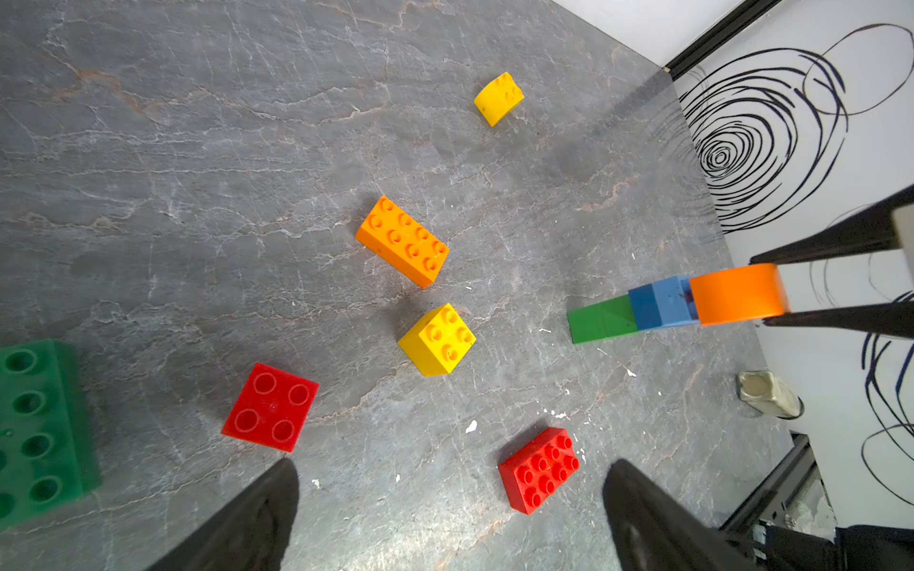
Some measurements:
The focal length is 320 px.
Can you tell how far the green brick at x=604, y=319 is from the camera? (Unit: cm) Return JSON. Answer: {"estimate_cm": 28.9}
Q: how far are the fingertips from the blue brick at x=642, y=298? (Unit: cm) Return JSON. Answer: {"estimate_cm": 22.0}
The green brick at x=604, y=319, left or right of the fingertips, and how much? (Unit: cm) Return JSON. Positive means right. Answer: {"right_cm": 13.7}
